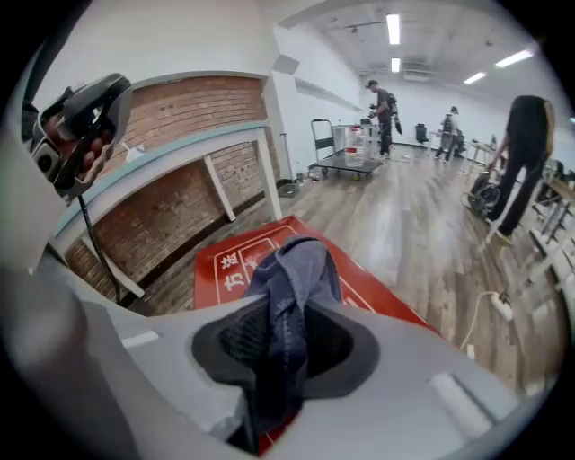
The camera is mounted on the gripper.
How far from the cart located at 346,158 is point 408,271? Reply in plain English.
About 158.1 cm apart.

What's the straight distance from point 202,174 over to point 340,173? Reply in plain English.
I'd say 184.7 cm.

Which of point 202,174 or the cart located at 346,158 is the shorter distance from the camera? Reply in plain English.
Closer: point 202,174

Which one's nearer, point 213,140 or point 190,278? Reply in plain English.
It's point 213,140.

how far away is point 408,271 from the camera in this shot
Reply in plain English.
Roughly 60.0 cm from the viewpoint.

Along the camera's depth axis, how much farther is point 387,260 than point 219,134? Reply in plain English.
by 29.6 cm

